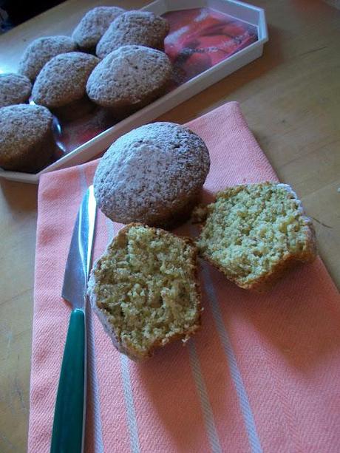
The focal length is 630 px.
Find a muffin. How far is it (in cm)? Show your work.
Position in the image: (145, 290)
Endpoints: (143, 358), (147, 227)
Size in the image = sqrt((147 - 143)^2 + (358 - 227)^2) = 131 px
Physical size: about 6.9 cm
Distance from the camera = focal length * physical size / size in the image = 630 * 6.9 / 131 = 33.2 cm
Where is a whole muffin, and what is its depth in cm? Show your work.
Position in the image: (151, 174)
Endpoints: (98, 205), (205, 145)
Size in the image = sqrt((205 - 98)^2 + (205 - 145)^2) = 123 px
Physical size: about 6.9 cm
Distance from the camera = focal length * physical size / size in the image = 630 * 6.9 / 123 = 35.3 cm
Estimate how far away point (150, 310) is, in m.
0.322
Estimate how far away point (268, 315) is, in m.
0.322
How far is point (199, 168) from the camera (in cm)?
35.8
